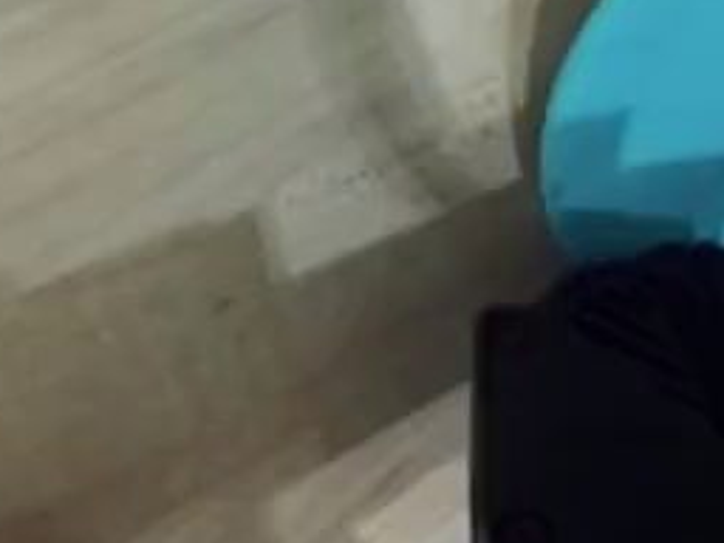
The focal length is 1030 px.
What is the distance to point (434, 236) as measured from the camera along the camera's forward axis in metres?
0.171

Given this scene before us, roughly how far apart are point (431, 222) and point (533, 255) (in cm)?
2.8

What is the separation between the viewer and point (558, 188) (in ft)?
0.588

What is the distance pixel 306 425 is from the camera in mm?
173

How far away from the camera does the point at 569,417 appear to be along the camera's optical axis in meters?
0.143

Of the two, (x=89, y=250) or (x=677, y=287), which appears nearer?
(x=89, y=250)

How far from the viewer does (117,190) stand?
0.133m

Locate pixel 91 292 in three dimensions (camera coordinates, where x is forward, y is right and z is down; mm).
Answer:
(138, -35, 3)

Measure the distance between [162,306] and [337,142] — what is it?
0.034 meters

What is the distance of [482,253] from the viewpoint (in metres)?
0.180

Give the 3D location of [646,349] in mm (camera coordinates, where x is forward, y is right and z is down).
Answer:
(159, 44, 12)

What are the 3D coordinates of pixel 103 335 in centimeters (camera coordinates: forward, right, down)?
(14.2, -3.4, 0.8)

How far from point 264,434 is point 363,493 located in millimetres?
31

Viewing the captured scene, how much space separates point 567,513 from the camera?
130mm

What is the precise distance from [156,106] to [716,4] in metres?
0.091

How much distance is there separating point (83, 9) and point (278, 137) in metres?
0.034

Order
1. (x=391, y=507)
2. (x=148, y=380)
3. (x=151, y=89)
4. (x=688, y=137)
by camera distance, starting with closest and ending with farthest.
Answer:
(x=151, y=89), (x=148, y=380), (x=688, y=137), (x=391, y=507)

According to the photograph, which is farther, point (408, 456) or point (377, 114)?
point (408, 456)

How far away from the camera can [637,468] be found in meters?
0.135

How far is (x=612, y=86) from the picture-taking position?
0.557ft

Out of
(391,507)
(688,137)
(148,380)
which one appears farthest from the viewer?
(391,507)

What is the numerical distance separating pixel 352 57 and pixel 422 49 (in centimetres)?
1.3

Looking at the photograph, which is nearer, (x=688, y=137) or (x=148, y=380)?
(x=148, y=380)
